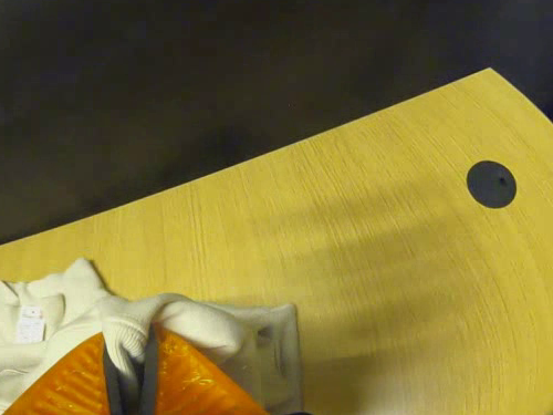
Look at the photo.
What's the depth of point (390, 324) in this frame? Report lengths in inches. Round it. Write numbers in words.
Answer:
ten inches
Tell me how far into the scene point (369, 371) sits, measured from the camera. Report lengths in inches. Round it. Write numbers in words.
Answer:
ten inches
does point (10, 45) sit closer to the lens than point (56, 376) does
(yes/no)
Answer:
no
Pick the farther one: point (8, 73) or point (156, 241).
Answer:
point (156, 241)
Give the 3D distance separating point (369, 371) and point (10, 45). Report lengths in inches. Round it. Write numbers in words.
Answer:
sixteen inches
